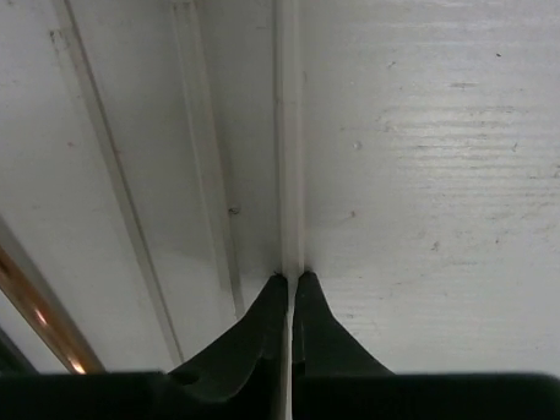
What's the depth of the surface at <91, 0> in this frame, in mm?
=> 105 millimeters
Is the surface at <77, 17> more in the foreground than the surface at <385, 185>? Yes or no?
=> yes
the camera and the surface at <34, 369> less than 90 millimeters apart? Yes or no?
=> no
